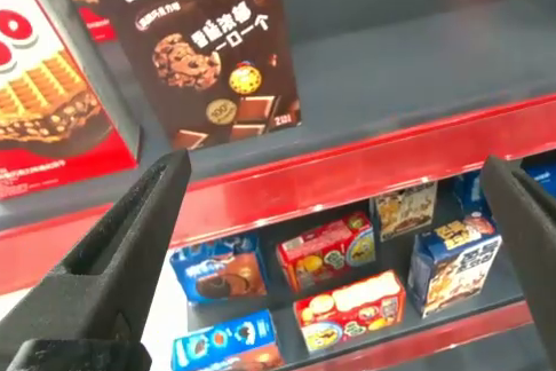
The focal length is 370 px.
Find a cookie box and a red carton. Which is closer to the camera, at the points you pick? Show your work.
Cookie box: at (357, 308), depth ≈ 45.9 cm
Red carton: at (29, 136), depth ≈ 19.7 cm
Depths: 19.7 < 45.9
Answer: red carton
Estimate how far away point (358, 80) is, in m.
0.28
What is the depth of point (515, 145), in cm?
25.7
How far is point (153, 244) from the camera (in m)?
0.10
